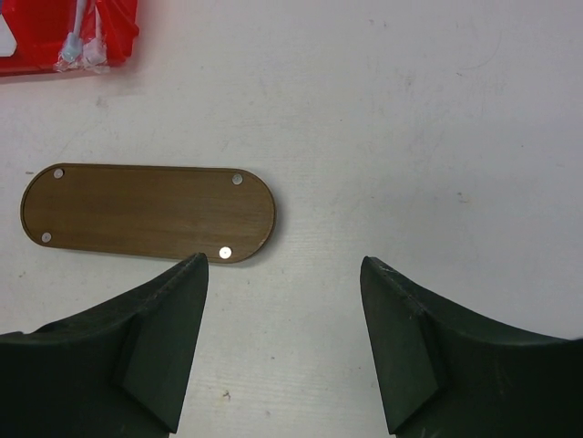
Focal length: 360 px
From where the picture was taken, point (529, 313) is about 0.333 m away.
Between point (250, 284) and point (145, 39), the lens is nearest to point (250, 284).
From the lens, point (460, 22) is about 0.399 m away.
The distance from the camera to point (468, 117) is 0.377 m.
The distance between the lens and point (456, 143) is 0.374 m.
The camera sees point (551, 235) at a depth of 0.342 m.
